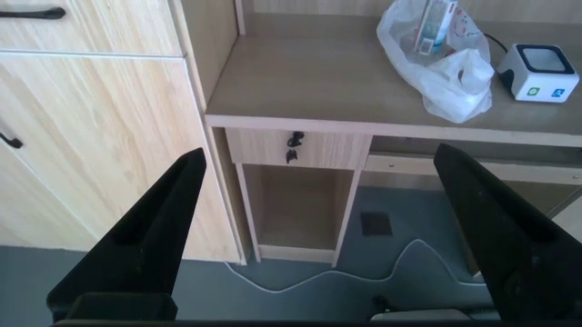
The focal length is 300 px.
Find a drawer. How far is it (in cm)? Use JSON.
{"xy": [328, 150], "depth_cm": 61.8}
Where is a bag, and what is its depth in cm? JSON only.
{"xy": [449, 78], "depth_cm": 51.0}
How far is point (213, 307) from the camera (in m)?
0.976
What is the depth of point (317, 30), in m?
0.770
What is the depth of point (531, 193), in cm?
79.9
